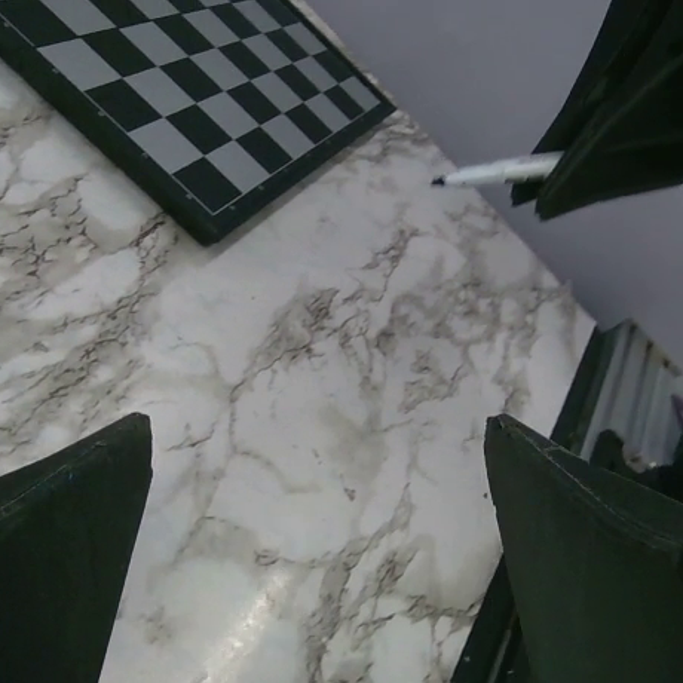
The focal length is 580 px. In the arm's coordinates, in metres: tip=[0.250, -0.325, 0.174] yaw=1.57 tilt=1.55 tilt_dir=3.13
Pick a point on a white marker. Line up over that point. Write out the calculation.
White marker: pixel (532, 168)
Going straight down, the gripper lands at: (132, 585)
Error right in the picture ≈ 0.084 m
Error up in the picture ≈ 0.142 m
Picture right, in the arm's axes = (cos(yaw), sin(yaw)) = (cos(1.57), sin(1.57)) = (0.001, 1.000)
Picture up, in the arm's axes = (-sin(yaw), cos(yaw)) = (-1.000, 0.001)
Move = error right × picture right + error up × picture up = 0.084 × (0.001, 1.000) + 0.142 × (-1.000, 0.001) = (-0.142, 0.084) m
Goal = tip + move = (0.250, -0.325) + (-0.142, 0.084) = (0.108, -0.241) m
Distance to move = √((-0.142)² + 0.084²) = 0.165 m
Already lined up (within 0.02 m)? 0.165 ≥ 0.02, so no
